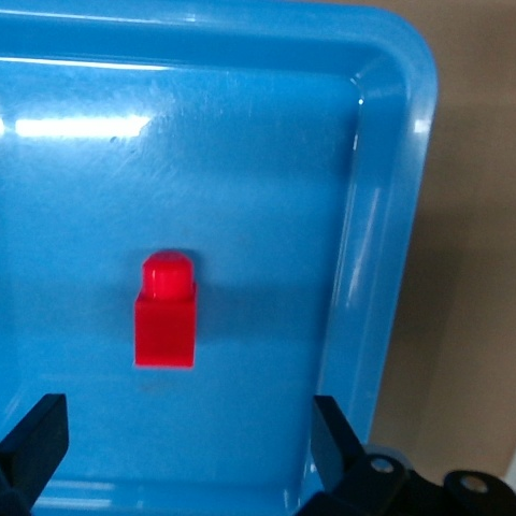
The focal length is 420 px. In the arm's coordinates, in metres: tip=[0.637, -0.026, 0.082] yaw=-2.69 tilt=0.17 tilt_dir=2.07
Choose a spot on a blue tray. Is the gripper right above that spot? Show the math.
Blue tray: at (384, 215)
Spot straight below the gripper: (194, 354)
Gap right in the image ≈ 0.096 m
Gap up in the image ≈ 0.070 m
Image right, in the arm's axes = (cos(yaw), sin(yaw)) = (cos(-2.69), sin(-2.69)) = (-0.900, -0.436)
Image up, in the arm's axes = (-sin(yaw), cos(yaw)) = (0.436, -0.900)
Move = gap right × image right + gap up × image up = 0.096 × (-0.900, -0.436) + 0.070 × (0.436, -0.900) = (-0.056, -0.105) m
New position = tip + move = (0.637, -0.026) + (-0.056, -0.105) = (0.581, -0.131) m
Length of the move = √((-0.056)² + (-0.105)²) = 0.119 m
Lined up (within 0.02 m)? 0.119 ≥ 0.02, so no
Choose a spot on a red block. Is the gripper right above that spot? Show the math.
Red block: at (166, 312)
Spot straight below the gripper: (194, 354)
Gap right in the image ≈ -0.013 m
Gap up in the image ≈ 0.024 m
Image right, in the arm's axes = (cos(yaw), sin(yaw)) = (cos(-2.69), sin(-2.69)) = (-0.900, -0.436)
Image up, in the arm's axes = (-sin(yaw), cos(yaw)) = (0.436, -0.900)
Move = gap right × image right + gap up × image up = -0.013 × (-0.900, -0.436) + 0.024 × (0.436, -0.900) = (0.022, -0.016) m
New position = tip + move = (0.637, -0.026) + (0.022, -0.016) = (0.659, -0.042) m
Length of the move = √(0.022² + (-0.016)²) = 0.027 m
Lined up (within 0.02 m)? 0.027 ≥ 0.02, so no
